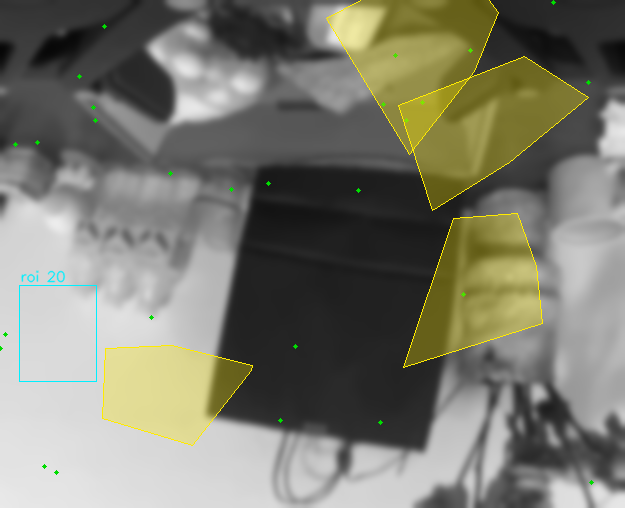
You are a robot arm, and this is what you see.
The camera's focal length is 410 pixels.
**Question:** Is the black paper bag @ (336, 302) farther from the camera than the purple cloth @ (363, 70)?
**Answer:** yes

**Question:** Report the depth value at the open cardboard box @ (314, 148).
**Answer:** Roughly 37.1 centimetres.

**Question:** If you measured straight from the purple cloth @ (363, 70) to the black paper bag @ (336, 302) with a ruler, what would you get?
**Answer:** The distance is about 25.1 centimetres.

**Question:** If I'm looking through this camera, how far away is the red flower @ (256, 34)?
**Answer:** 24.7 centimetres from the camera.

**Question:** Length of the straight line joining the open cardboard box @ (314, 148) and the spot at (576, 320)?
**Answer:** 46.9 centimetres

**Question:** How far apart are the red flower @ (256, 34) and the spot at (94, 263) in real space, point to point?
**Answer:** ~47.2 centimetres

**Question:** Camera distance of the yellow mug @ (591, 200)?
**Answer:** 35.4 centimetres, roughly.

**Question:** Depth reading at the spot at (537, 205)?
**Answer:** Roughly 46.5 centimetres from the viewpoint.

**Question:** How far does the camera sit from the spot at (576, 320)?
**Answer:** Depth: 52.5 centimetres.

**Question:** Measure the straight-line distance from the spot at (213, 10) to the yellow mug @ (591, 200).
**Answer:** About 39.5 centimetres.

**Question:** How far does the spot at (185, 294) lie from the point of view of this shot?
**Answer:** That's 59.2 centimetres.

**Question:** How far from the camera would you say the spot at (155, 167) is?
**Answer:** Roughly 60.2 centimetres.

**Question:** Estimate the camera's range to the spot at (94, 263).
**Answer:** Approximately 57.5 centimetres.

